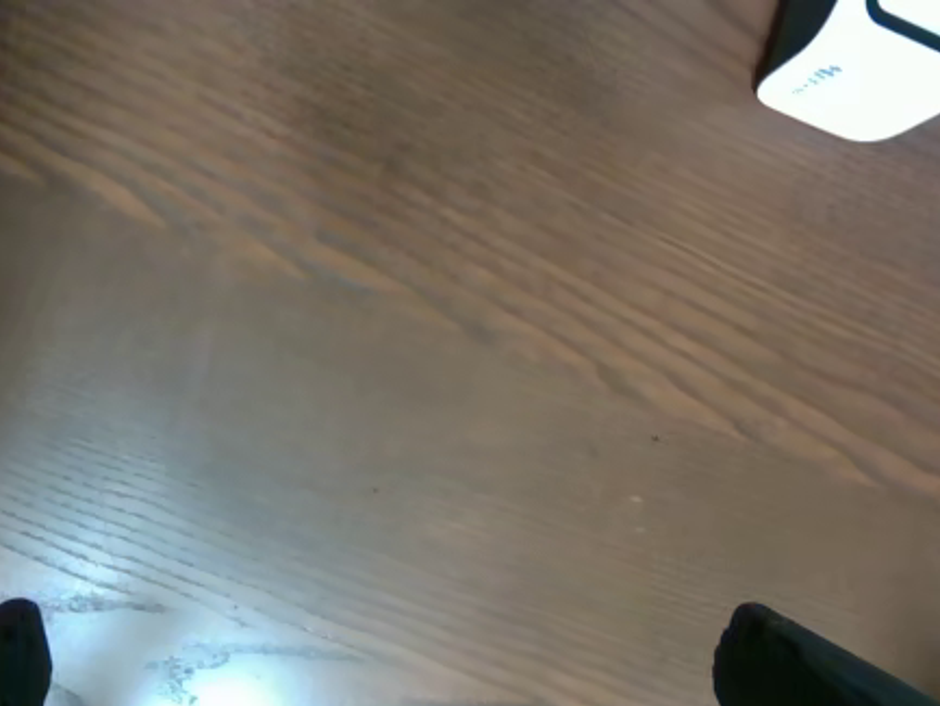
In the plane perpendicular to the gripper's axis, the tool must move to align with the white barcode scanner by 250 mm right and 67 mm up.
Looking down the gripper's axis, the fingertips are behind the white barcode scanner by 319 mm.
